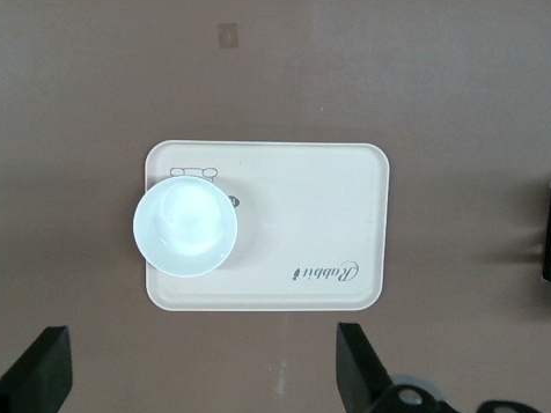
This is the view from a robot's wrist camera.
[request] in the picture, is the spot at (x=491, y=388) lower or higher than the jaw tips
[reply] Lower
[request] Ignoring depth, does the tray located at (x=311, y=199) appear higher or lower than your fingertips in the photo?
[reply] Higher
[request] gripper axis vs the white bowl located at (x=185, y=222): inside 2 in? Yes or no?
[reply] No
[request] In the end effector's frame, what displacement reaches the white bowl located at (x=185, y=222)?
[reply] 2.0 in left, 1.8 in down, 15.3 in forward
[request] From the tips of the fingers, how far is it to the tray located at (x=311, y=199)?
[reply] 16.7 in
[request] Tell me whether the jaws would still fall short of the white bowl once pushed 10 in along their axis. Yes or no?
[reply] Yes
